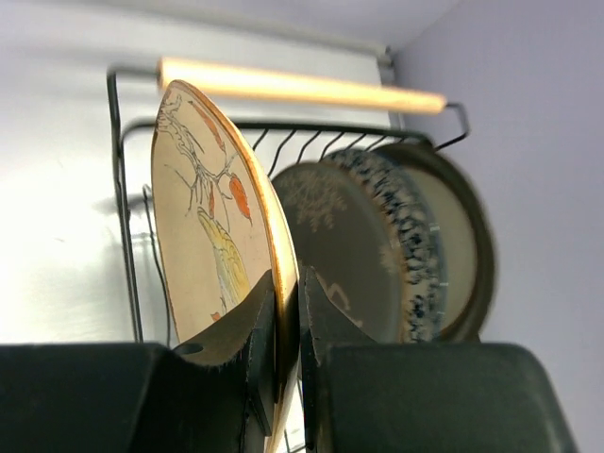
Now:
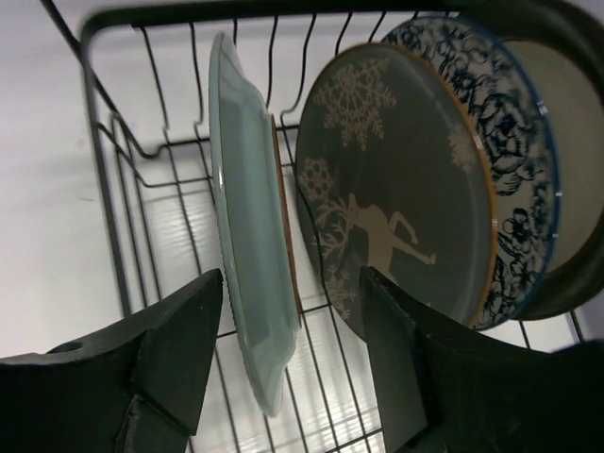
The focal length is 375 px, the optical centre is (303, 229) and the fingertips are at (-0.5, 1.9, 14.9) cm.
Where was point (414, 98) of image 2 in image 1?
[359, 212]
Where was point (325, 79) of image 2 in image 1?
[291, 172]
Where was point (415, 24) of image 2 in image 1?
[362, 151]
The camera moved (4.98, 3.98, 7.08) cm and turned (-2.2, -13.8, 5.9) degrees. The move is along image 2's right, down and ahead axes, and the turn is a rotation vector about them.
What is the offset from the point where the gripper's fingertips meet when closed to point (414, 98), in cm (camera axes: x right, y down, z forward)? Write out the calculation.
In image 1: (359, 212)
Lens distortion: small
With the camera's turn undone = (359, 212) rotated by (2.2, 13.8, -5.9) degrees = (454, 185)
Disparity in y = 185 - 98 = 87 px
Pixels from centre = 185 - 229 = -44 px
Depth = (focal length · move down - pixels from centre · move ahead) / disparity = (375 · 3.98 - (-44) · 7.08) / 87 = (1492.5 - (-311.52)) / 87 = 1804.02 / 87 = 20.7 cm
Right of the camera = (x - centre x) · depth / focal length = (414 - 303) · 20.7 / 375 = 6.1 cm
Down from the camera = (y - centre y) · depth / focal length = (98 - 229) · 20.7 / 375 = -7.2 cm
Offset = (right, down, depth) - fingertips = (6.1, -7.2, 20.7) - (-0.5, 1.9, 14.9) = (6.6, -9.1, 5.8) cm
If I closed now, would that point be between the fingertips? no
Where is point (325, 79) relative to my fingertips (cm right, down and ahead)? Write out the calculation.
In image 1: (291, 172)
Lens distortion: small
With the camera's turn undone = (291, 172) rotated by (2.2, 13.8, -5.9) degrees = (376, 153)
Disparity in y = 153 - 79 = 74 px
Pixels from centre = 153 - 229 = -76 px
Depth = (focal length · move down - pixels from centre · move ahead) / disparity = (375 · 3.98 - (-76) · 7.08) / 74 = (1492.5 - (-538.08)) / 74 = 2030.58 / 74 = 27.4 cm
Right of the camera = (x - centre x) · depth / focal length = (325 - 303) · 27.4 / 375 = 1.6 cm
Down from the camera = (y - centre y) · depth / focal length = (79 - 229) · 27.4 / 375 = -11.0 cm
Offset = (right, down, depth) - fingertips = (1.6, -11.0, 27.4) - (-0.5, 1.9, 14.9) = (2.1, -12.9, 12.5) cm
If I closed now, would that point be between the fingertips? no
